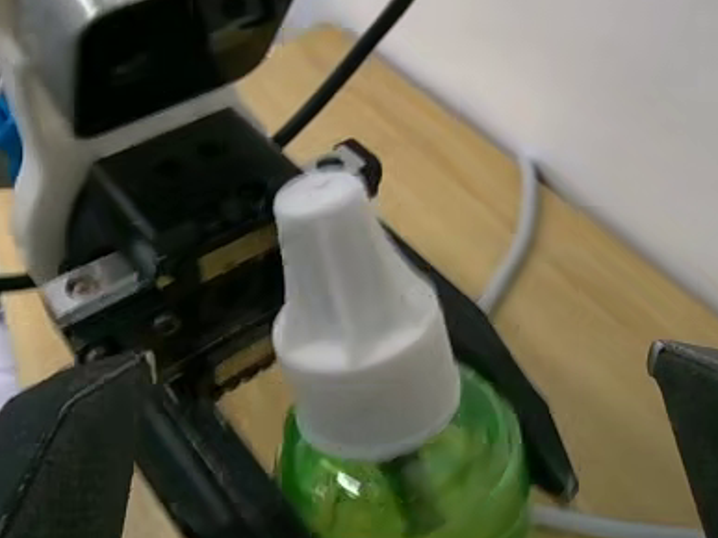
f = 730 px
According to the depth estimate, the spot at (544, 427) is 13.4 centimeters from the camera.
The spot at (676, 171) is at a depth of 29.4 centimeters.
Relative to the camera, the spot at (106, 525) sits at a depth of 8.2 centimeters.
